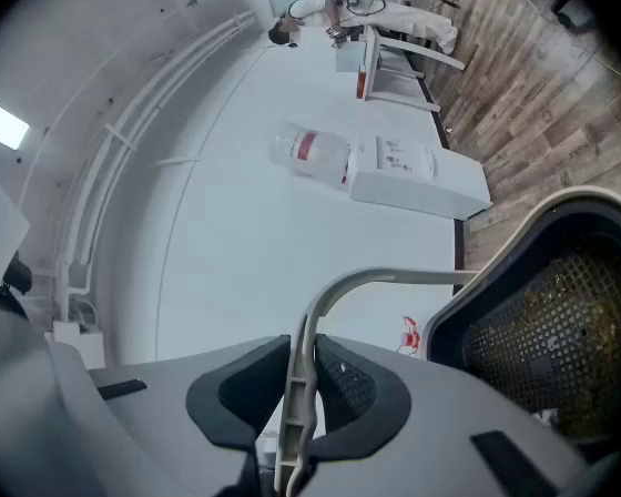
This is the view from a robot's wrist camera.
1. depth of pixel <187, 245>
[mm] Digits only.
1016
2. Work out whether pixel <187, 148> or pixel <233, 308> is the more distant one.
pixel <187, 148>
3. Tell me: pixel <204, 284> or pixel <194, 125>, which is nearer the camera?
pixel <204, 284>
